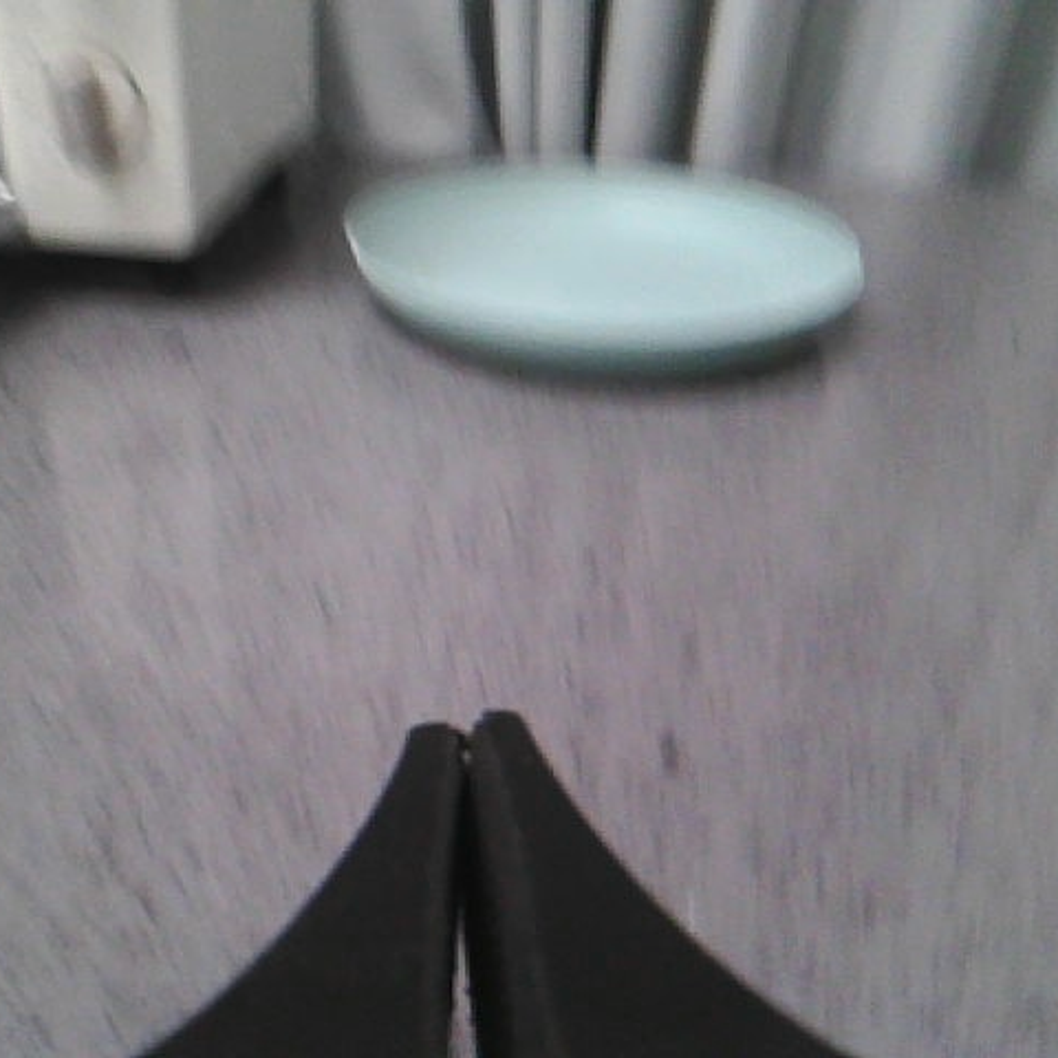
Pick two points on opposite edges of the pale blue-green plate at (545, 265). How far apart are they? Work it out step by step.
Real span ≈ 19.5 cm
Edge pixels: (360, 266), (860, 266)
Span in pixels = 860 - 360 = 500 px
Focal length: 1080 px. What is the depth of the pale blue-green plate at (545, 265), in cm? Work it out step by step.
Depth = focal length × real span / span in pixels = 1080 × 19.5 / 500 = 42.1 cm
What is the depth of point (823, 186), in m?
0.618
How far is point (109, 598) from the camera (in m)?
0.260
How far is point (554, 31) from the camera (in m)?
0.610
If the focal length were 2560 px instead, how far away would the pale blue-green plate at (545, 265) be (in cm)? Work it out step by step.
Depth = focal length × real span / span in pixels = 2560 × 19.5 / 500 = 99.8 cm
